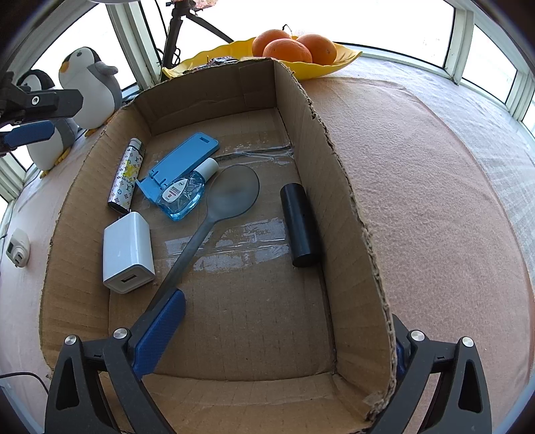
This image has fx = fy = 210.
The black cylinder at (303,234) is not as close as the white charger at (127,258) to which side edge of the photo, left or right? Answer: left
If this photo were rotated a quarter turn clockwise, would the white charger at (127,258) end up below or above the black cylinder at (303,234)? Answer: above
